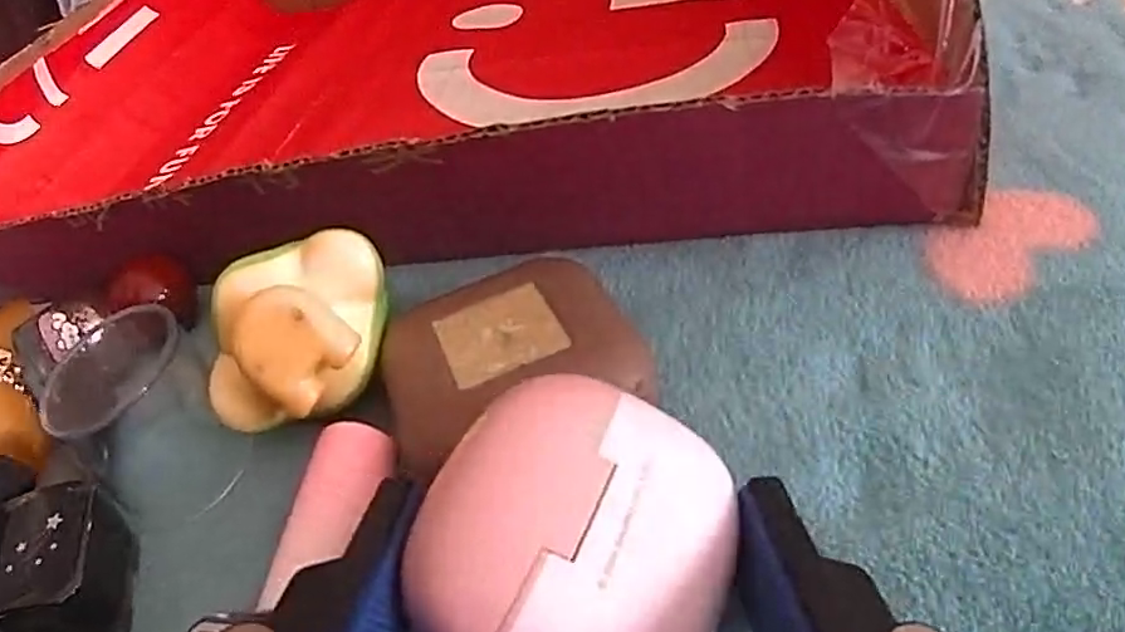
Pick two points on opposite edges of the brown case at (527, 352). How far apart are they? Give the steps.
Real span ≈ 4.7 cm
Edges: (390, 399), (628, 319)
Span in the image = √((628 - 390)² + (399 - 319)²) = 251 px
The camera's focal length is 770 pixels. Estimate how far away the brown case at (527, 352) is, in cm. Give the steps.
Depth = focal length × real span / span in the image = 770 × 4.7 / 251 = 14.4 cm
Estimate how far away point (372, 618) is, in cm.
8.5
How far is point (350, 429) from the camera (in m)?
0.137
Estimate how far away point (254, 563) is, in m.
0.134
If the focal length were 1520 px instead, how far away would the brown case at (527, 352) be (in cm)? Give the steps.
Depth = focal length × real span / span in the image = 1520 × 4.7 / 251 = 28.5 cm
